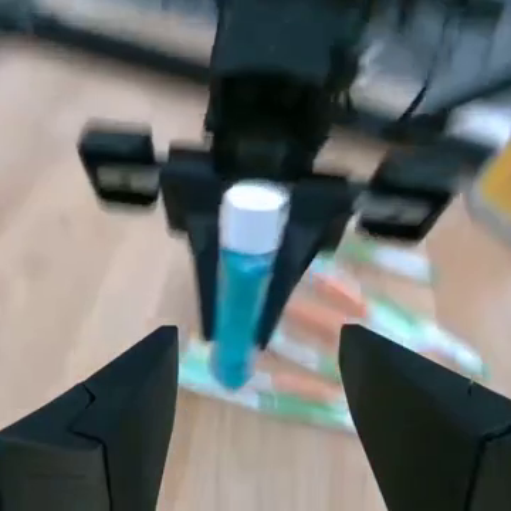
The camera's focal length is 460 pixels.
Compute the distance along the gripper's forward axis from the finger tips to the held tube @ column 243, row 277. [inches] 2.6 in
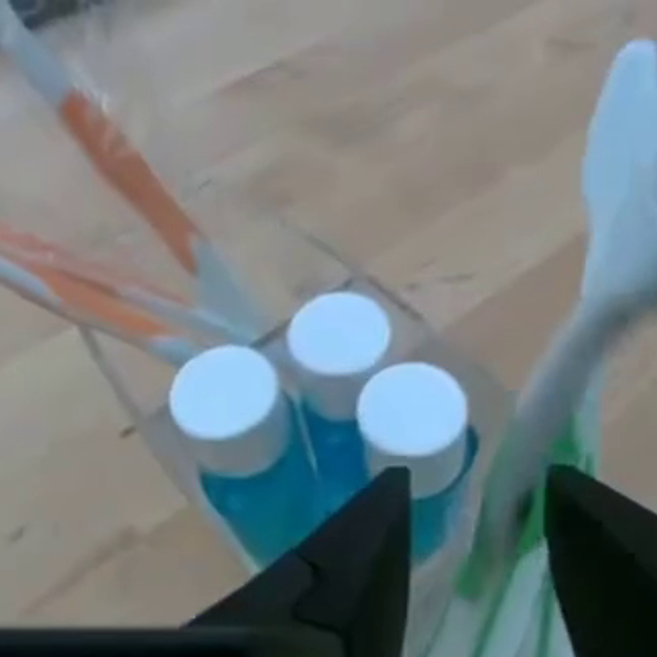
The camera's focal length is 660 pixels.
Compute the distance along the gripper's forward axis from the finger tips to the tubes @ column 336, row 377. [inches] 1.1 in
